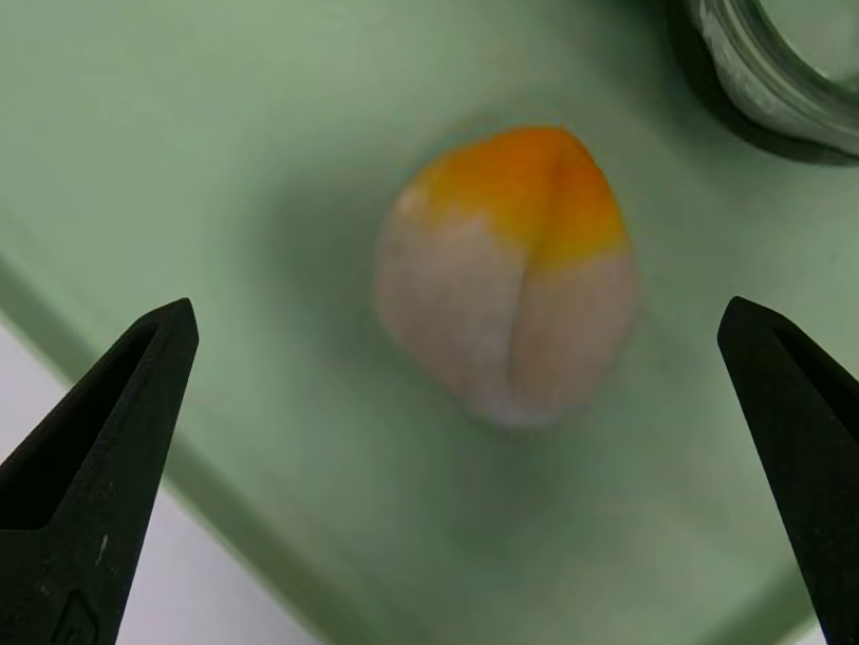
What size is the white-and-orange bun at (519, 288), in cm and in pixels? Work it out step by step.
Real span ≈ 5.9 cm
Endpoints: (435, 162), (590, 395)
Apparent span = sqrt((590 - 435)^2 + (395 - 162)^2) = 280 px
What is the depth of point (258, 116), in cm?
17.8
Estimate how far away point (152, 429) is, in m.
0.099
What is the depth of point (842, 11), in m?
0.156
